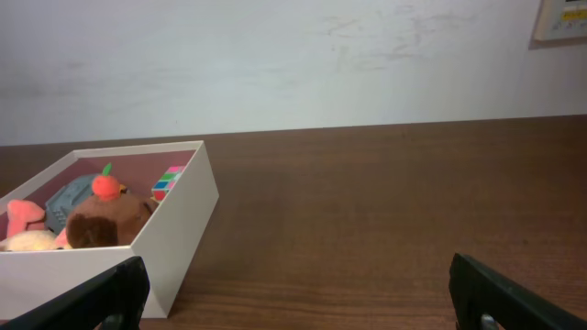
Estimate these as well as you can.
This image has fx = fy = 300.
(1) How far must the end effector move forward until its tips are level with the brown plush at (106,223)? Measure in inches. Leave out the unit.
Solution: 5.6
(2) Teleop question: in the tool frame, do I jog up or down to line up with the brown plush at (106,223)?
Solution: down
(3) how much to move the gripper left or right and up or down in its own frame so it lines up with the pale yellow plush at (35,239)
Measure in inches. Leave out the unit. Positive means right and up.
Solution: [-10.3, -4.9]
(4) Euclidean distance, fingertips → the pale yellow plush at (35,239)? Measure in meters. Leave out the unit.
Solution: 0.335
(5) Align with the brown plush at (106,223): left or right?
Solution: left
